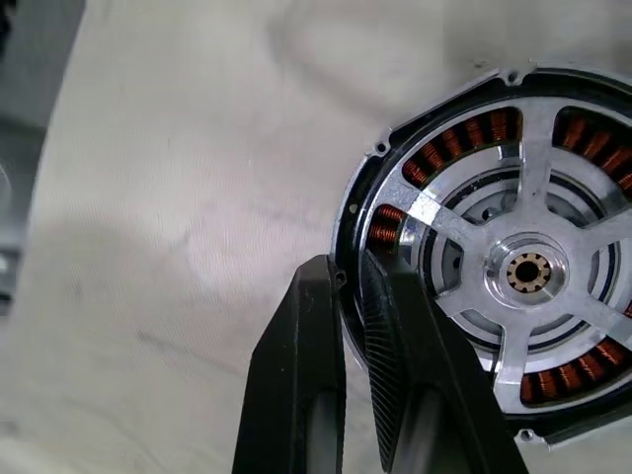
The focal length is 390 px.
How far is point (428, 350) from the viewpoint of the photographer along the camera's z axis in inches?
2.47

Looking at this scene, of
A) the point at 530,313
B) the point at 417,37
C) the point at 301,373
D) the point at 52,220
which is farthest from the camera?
the point at 52,220

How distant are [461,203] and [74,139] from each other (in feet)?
0.464

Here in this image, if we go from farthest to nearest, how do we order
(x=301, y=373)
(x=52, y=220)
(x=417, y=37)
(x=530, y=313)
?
(x=52, y=220) → (x=417, y=37) → (x=530, y=313) → (x=301, y=373)

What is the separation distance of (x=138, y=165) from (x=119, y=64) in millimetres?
37

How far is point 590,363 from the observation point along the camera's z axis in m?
0.099

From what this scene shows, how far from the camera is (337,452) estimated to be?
0.061 metres

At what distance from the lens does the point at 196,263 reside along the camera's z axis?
0.486ft

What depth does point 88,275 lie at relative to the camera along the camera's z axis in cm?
15.4

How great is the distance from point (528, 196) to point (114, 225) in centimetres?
14.2

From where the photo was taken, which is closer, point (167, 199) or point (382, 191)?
point (382, 191)

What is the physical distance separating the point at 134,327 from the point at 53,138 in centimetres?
8.0

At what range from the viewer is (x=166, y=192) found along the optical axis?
0.480ft

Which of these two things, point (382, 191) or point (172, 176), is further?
point (172, 176)

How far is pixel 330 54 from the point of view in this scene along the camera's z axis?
5.21 inches

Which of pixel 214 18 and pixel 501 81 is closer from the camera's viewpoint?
pixel 501 81

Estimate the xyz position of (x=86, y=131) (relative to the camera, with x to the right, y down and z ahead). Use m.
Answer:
(-0.086, -0.040, 0.147)

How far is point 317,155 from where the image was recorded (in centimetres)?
13.7

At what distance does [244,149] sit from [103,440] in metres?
0.135

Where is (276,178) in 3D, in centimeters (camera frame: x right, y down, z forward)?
(-1.2, -2.1, 14.0)

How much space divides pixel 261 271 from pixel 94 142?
81 mm

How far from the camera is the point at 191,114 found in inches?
5.58

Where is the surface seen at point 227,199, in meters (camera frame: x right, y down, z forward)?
(-0.031, -0.013, 0.144)
